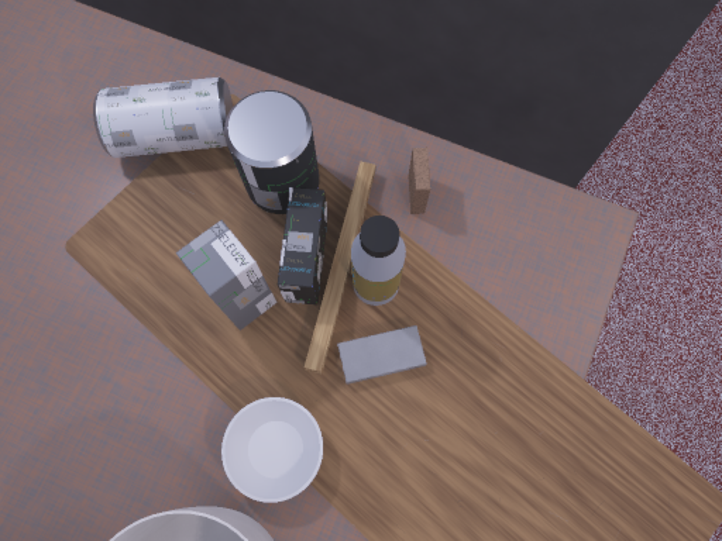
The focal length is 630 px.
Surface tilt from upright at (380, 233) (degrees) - 90 degrees
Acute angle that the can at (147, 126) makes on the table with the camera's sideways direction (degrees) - 7 degrees
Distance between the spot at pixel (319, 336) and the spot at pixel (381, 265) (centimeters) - 11.3 centimetres
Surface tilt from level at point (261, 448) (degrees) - 0 degrees
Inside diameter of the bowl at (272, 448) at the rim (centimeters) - 8.0 centimetres
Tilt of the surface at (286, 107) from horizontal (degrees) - 1 degree
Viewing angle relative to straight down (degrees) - 17 degrees
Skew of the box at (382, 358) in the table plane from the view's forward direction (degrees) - 77 degrees
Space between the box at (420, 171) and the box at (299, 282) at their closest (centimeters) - 8.2 centimetres
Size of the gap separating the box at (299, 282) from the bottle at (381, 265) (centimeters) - 3.1 centimetres
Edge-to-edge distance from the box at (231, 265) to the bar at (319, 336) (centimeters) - 4.3 centimetres
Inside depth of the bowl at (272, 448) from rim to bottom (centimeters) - 2.1 centimetres
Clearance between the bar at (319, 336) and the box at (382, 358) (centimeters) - 0.8 centimetres
